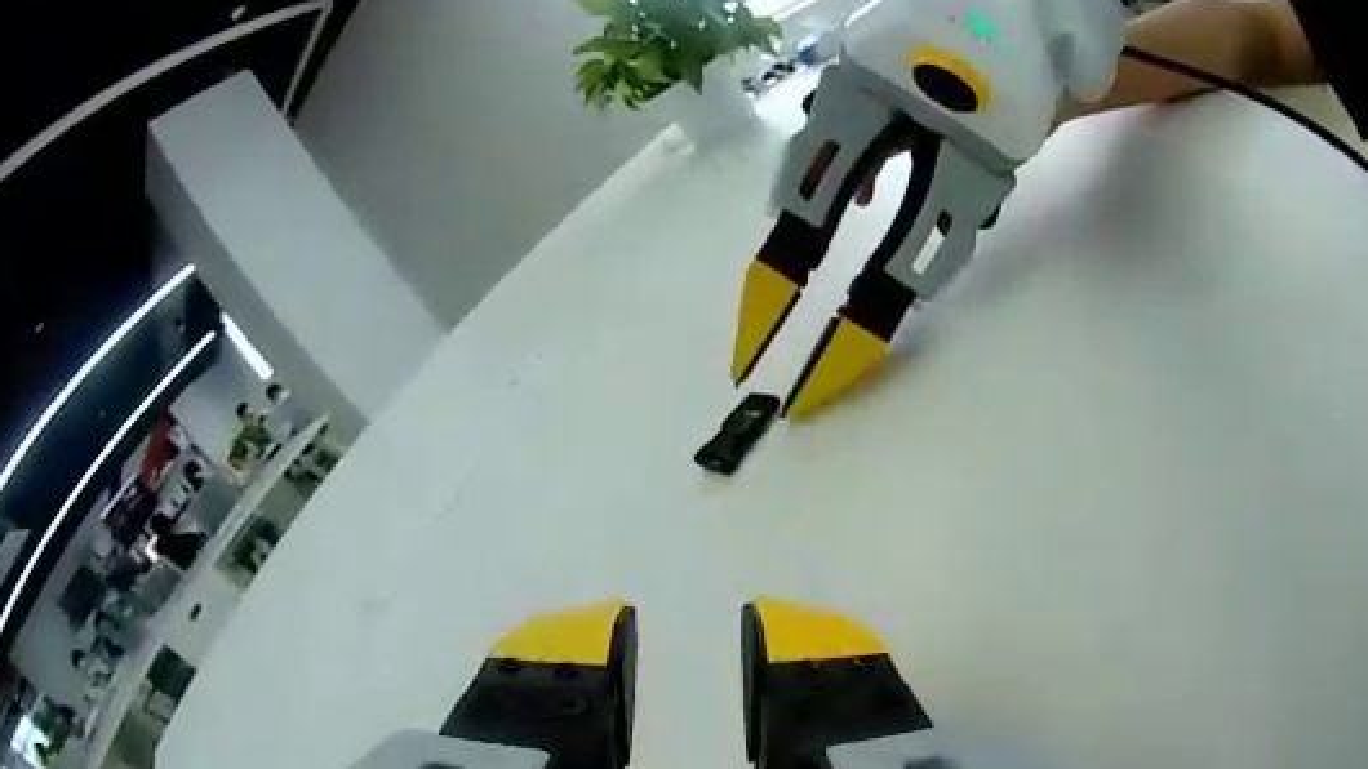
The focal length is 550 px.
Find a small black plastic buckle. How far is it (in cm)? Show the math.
Location: (736, 437)
Endpoints: (708, 470), (771, 395)
Apparent span = sqrt((771 - 708)^2 + (470 - 395)^2) = 98 px
Real span ≈ 4.4 cm
Distance = focal length * real span / apparent span = 550 * 4.4 / 98 = 24.7 cm
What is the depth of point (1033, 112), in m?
0.128
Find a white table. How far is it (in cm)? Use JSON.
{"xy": [1111, 553], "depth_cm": 9.7}
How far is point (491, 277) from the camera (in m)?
3.529
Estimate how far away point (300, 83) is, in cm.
296.9
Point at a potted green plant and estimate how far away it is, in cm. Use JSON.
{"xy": [669, 34], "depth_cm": 81.4}
